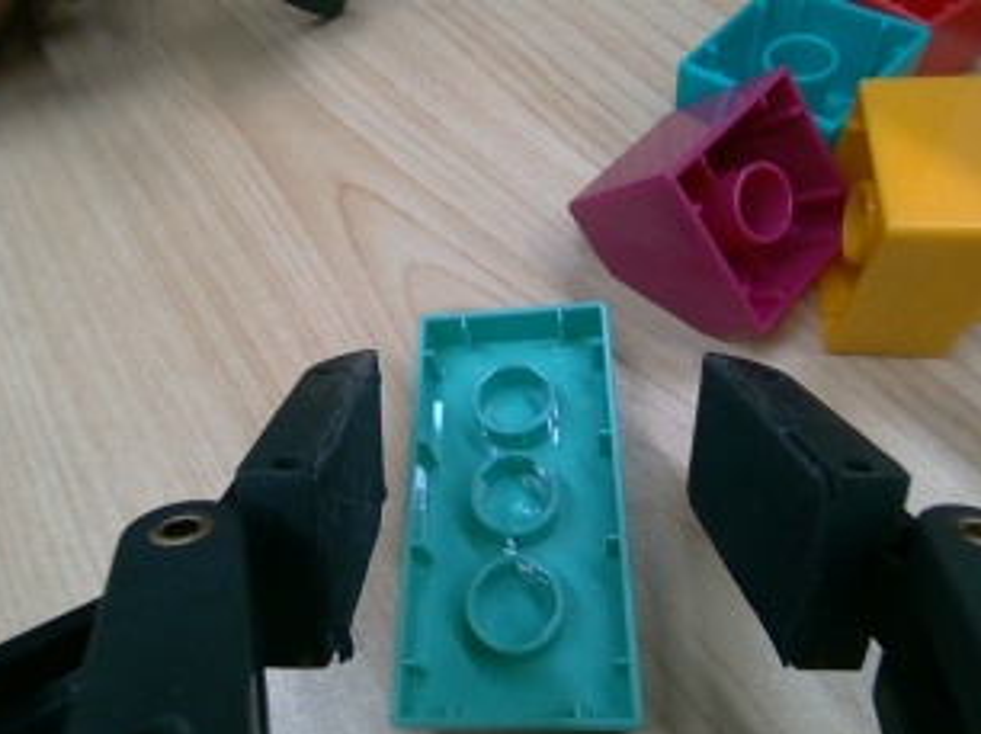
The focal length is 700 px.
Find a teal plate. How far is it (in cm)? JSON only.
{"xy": [517, 520], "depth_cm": 10.6}
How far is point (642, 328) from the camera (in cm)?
12.8
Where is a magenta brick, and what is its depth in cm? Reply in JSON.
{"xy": [726, 219], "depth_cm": 11.2}
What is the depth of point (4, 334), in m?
0.153
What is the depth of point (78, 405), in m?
0.140
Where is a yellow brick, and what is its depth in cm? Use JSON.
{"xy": [934, 219], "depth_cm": 9.2}
